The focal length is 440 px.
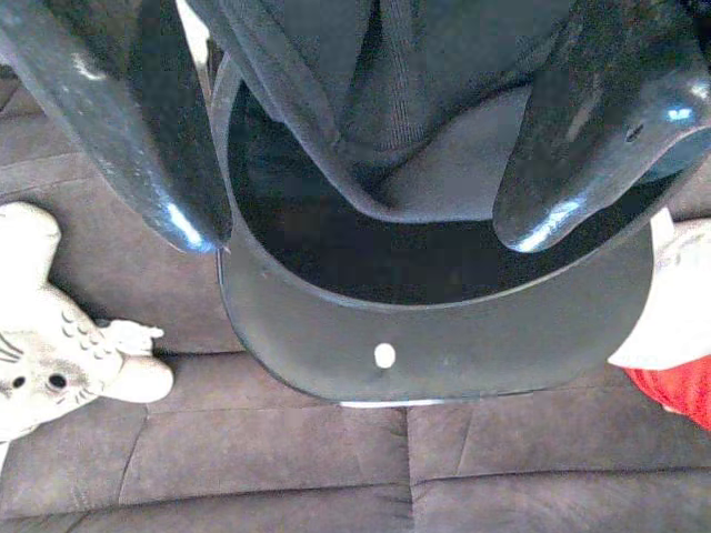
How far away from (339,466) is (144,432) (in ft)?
0.958

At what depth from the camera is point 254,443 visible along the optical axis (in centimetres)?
65.7

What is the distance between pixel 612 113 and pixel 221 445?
0.693 metres

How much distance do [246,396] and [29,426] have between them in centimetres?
26.4

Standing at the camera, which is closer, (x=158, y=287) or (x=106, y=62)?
(x=106, y=62)

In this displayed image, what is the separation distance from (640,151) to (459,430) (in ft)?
2.211

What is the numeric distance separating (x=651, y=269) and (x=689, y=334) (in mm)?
242

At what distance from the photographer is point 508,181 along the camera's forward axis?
0.098 meters

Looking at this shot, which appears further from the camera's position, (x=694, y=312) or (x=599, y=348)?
(x=694, y=312)

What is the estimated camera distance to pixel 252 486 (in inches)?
25.92

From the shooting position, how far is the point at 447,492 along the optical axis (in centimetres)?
67.0

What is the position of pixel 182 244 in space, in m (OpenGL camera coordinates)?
(-0.034, 0.006, -0.087)

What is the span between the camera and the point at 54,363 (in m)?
0.512

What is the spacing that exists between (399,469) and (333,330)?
465 millimetres

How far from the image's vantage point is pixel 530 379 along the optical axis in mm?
313

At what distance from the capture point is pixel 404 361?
0.314 m

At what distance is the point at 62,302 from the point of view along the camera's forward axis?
51.3cm

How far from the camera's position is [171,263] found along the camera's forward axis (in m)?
0.504

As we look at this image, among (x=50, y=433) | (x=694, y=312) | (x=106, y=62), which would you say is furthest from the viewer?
(x=50, y=433)

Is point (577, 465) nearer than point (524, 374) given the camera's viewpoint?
No

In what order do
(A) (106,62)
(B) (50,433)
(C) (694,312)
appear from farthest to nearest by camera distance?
(B) (50,433) → (C) (694,312) → (A) (106,62)

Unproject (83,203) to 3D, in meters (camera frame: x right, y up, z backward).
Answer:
(-0.280, 0.072, -0.450)

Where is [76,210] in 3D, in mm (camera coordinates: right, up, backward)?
(-289, 65, -452)
